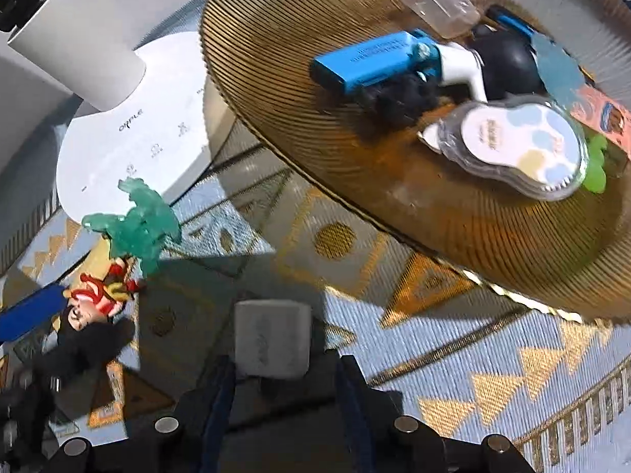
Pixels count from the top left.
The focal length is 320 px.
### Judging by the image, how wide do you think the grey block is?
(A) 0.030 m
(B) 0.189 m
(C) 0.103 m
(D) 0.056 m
A

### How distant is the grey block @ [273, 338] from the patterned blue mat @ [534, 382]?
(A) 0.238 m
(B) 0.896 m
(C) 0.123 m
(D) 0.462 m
C

